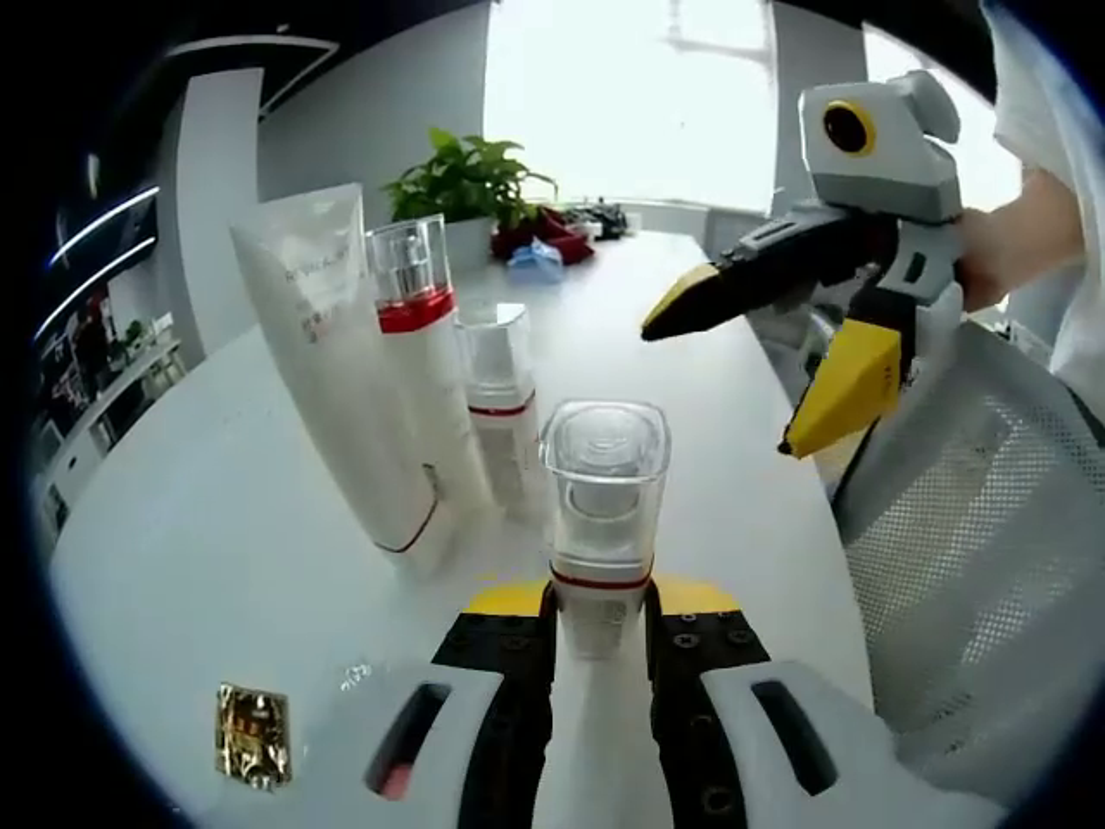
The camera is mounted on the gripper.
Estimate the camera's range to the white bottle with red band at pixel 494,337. Looks like 14.2 centimeters.
